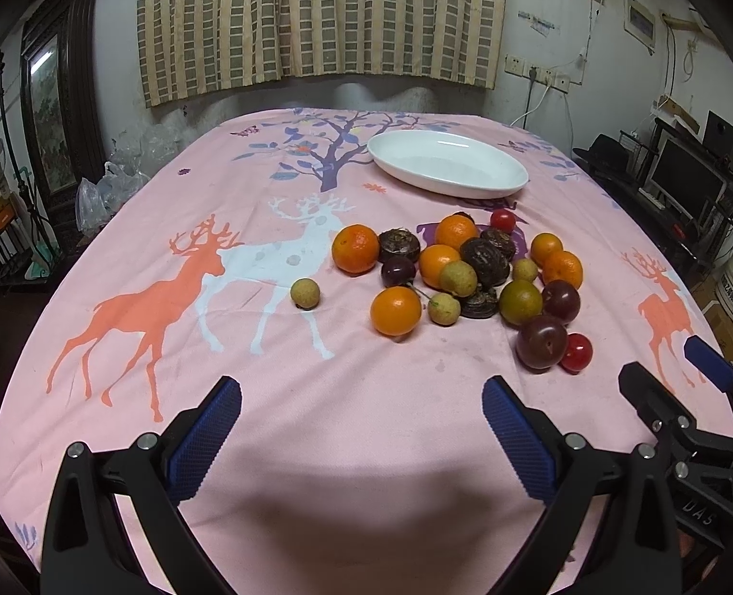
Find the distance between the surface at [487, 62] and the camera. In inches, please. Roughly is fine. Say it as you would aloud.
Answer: twenty-nine inches
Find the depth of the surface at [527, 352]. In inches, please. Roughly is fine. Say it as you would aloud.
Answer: seven inches
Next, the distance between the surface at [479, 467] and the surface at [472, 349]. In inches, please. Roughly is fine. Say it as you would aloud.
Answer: three inches
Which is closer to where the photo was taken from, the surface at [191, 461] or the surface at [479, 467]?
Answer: the surface at [191, 461]
